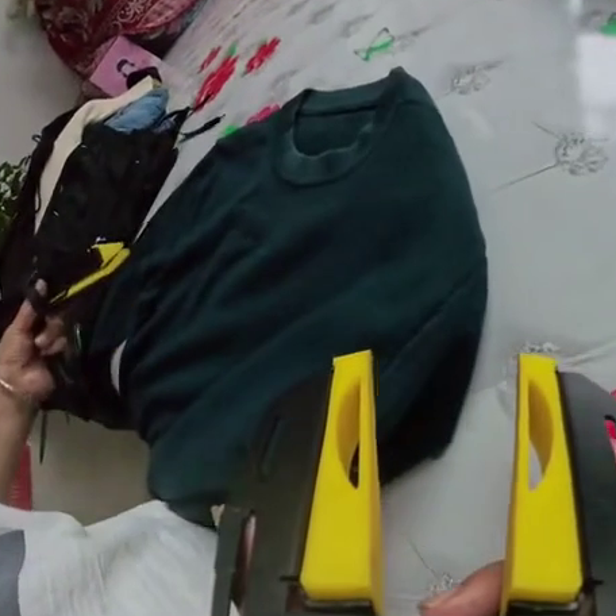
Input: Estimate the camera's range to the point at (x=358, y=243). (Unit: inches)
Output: I'd say 10.2in.
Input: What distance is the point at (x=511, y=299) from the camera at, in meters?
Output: Maybe 0.184m.
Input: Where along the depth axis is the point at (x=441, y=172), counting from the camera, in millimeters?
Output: Estimated at 227mm.
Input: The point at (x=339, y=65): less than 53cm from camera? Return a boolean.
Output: True
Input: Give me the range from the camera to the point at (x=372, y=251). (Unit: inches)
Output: Roughly 9.8in from the viewpoint.
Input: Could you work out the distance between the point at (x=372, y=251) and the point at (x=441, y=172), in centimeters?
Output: Looks like 6.9cm.
